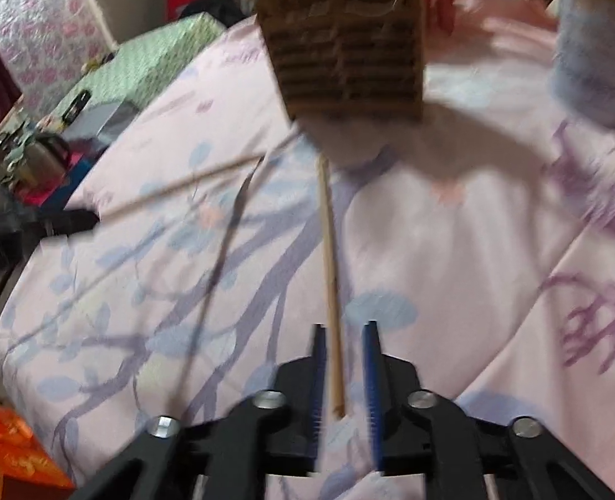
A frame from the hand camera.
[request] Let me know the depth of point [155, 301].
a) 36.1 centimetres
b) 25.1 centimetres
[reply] b
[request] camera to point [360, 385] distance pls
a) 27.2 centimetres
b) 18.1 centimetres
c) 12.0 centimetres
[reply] b
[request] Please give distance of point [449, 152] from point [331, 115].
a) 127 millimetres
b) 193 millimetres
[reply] a
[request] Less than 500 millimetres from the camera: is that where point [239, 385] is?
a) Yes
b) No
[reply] a
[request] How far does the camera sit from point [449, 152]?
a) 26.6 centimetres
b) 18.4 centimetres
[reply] a
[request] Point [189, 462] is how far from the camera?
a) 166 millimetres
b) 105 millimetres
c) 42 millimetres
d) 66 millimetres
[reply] d
